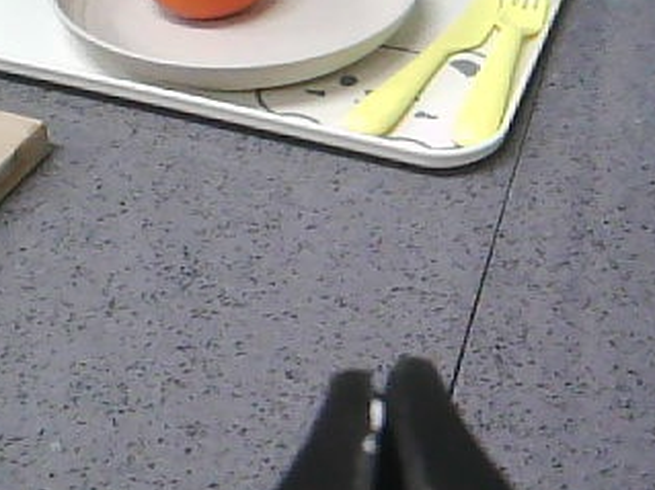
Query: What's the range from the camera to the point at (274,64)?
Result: The point at (274,64) sits about 0.470 m away.
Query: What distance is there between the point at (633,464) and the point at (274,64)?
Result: Straight line: 0.241 m.
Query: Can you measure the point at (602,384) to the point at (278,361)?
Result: Looks like 0.117 m.
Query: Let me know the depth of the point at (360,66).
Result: Estimated at 0.517 m.
